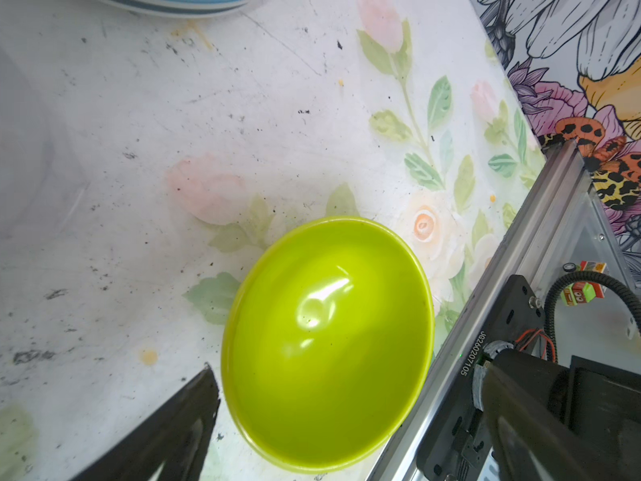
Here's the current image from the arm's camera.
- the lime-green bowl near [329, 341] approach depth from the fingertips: 64 mm
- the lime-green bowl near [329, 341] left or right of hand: left
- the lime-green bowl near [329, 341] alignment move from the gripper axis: left 12 mm, then down 48 mm
